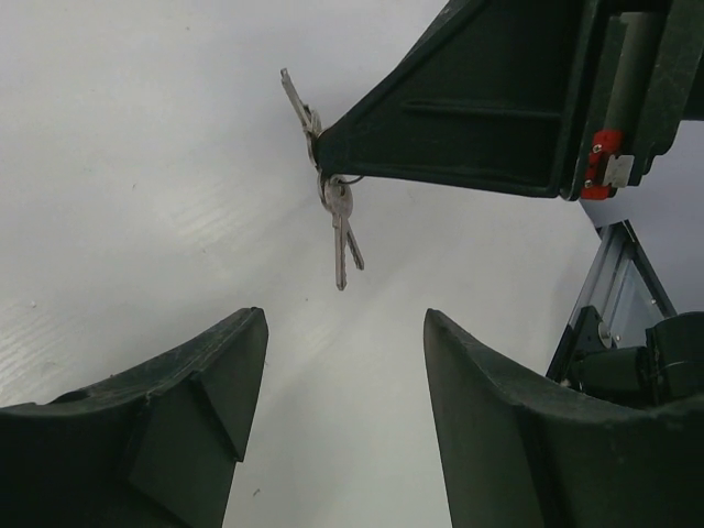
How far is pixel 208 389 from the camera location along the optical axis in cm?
9.3

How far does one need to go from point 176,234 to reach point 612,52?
19.9 cm

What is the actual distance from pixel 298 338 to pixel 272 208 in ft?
0.264

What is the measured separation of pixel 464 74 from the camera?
0.438 feet

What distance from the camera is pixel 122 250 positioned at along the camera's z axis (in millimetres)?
204

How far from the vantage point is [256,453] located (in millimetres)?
215

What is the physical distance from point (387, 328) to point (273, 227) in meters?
0.103

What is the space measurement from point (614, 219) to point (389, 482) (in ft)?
1.787

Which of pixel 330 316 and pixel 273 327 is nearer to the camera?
pixel 273 327

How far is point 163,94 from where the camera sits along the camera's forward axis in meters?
0.240

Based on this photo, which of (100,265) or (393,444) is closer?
(100,265)

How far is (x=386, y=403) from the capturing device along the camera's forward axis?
10.83 inches

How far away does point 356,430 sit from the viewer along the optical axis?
256 mm

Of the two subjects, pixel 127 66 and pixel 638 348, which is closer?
pixel 127 66

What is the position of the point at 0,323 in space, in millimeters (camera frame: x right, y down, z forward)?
(-141, 22, 168)

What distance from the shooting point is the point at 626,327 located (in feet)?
1.796

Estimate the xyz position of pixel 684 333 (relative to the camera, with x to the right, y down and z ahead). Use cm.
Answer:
(26.5, 5.3, 34.3)

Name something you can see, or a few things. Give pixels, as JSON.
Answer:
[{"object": "spare key", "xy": [341, 237]}]
